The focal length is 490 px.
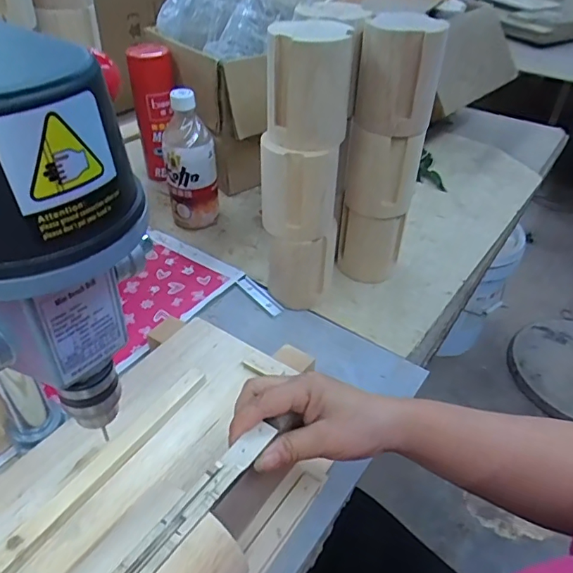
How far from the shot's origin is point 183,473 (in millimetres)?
401

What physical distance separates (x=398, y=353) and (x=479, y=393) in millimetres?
905

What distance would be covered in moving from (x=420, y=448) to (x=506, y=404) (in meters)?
1.15

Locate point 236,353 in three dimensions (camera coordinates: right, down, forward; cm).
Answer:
(-5.0, 6.7, 49.5)

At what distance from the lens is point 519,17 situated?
169.6 cm

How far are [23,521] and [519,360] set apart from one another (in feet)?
4.48

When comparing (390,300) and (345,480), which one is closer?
(345,480)

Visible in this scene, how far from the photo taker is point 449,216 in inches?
30.06

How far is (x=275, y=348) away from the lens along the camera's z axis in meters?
0.57

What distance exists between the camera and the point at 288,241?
0.54m

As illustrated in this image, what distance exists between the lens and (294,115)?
46.3 cm

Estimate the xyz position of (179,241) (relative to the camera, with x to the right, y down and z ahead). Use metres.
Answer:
(-0.150, -0.063, 0.697)

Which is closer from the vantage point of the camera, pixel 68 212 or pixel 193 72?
pixel 68 212

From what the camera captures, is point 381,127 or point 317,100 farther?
point 381,127

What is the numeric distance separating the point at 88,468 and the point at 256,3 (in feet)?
2.16

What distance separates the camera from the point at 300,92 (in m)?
0.45

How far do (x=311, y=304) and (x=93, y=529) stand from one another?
331 millimetres

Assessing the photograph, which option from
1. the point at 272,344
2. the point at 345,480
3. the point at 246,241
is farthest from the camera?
the point at 246,241

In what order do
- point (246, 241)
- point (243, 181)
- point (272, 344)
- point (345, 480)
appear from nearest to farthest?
1. point (345, 480)
2. point (272, 344)
3. point (246, 241)
4. point (243, 181)

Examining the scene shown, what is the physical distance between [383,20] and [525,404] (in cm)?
114.7

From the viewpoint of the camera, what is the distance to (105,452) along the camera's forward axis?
414mm

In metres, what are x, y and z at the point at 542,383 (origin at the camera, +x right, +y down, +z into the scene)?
(0.704, 0.268, 1.362)

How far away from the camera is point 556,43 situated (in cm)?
176.5
